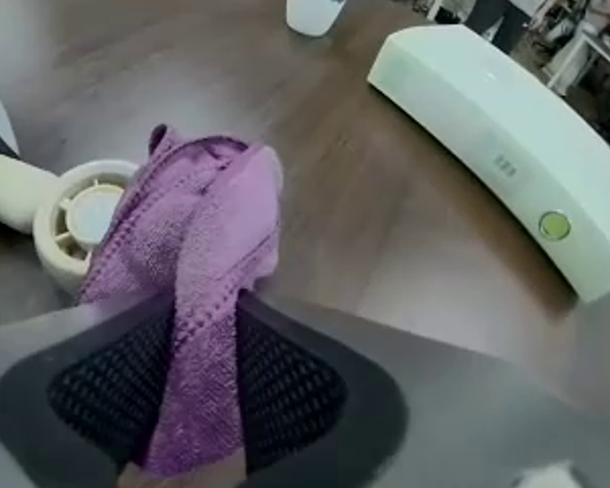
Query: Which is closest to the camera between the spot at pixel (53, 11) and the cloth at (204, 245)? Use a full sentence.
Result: Comparing how far the spot at pixel (53, 11) and the cloth at (204, 245) are from the camera, the nearer is the cloth at (204, 245).
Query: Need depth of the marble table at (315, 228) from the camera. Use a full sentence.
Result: I can't tell, because I don't see any marble table.
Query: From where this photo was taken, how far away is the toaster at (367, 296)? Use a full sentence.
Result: This photo doesn't show any toaster.
